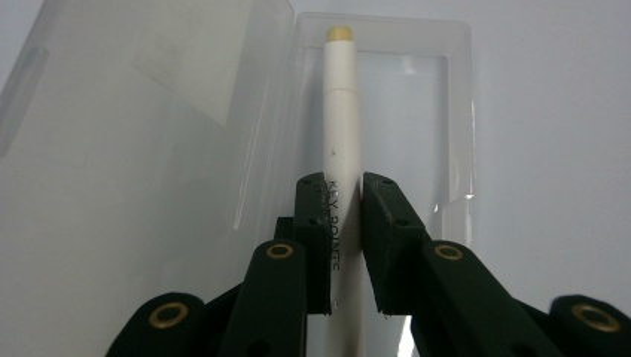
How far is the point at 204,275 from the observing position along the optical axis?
0.358ft

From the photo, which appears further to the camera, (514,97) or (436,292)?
(514,97)

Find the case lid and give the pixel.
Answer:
(151, 112)

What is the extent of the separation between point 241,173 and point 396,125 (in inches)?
2.73

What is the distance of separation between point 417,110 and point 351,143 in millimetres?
63

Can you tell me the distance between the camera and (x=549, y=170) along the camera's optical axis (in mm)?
132

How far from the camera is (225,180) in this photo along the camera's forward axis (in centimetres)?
12.7

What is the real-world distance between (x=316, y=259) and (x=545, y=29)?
0.161 m

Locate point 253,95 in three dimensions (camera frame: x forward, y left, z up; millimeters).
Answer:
(133, 25, 34)

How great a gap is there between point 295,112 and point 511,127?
0.094 m

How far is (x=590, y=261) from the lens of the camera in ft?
0.398

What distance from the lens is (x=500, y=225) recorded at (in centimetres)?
12.7

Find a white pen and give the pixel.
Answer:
(343, 112)

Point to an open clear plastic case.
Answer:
[448, 89]

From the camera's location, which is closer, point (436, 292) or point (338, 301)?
point (436, 292)

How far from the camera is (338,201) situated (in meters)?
0.089

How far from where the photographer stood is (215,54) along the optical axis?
102 millimetres

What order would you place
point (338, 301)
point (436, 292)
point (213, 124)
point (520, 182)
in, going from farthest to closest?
point (520, 182)
point (213, 124)
point (338, 301)
point (436, 292)

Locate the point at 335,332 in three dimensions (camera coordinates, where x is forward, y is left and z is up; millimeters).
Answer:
(82, -5, -39)

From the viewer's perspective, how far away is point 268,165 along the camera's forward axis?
13.8cm
